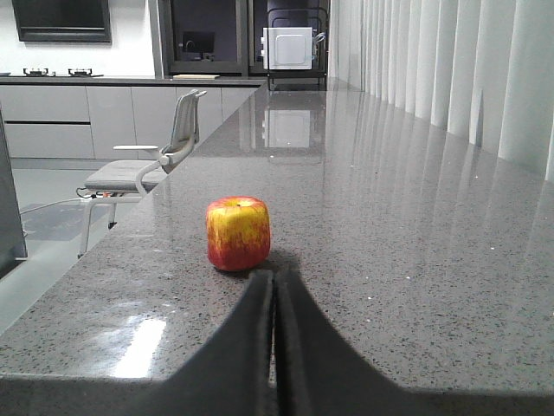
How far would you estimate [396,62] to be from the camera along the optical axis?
6.006ft

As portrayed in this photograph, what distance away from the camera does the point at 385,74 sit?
1.999m

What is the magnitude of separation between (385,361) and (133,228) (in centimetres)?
34.9

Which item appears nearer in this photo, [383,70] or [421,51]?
[421,51]

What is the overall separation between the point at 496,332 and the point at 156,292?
0.280m

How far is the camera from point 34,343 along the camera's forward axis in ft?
1.037

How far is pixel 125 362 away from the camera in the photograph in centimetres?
29.5

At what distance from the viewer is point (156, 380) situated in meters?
0.286

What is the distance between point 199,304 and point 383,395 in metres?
0.314

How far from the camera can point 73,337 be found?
323 millimetres

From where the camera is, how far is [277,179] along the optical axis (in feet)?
2.446

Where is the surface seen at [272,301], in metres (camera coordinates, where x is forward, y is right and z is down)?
(0.103, -0.001, 0.026)

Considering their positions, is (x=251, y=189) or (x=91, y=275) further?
(x=251, y=189)

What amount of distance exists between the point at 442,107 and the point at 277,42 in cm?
167.0

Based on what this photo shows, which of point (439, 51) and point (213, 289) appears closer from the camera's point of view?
point (213, 289)

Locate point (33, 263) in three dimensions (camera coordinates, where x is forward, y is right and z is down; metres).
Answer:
(2.296, -1.296, 0.378)

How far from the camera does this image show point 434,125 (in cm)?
128.2
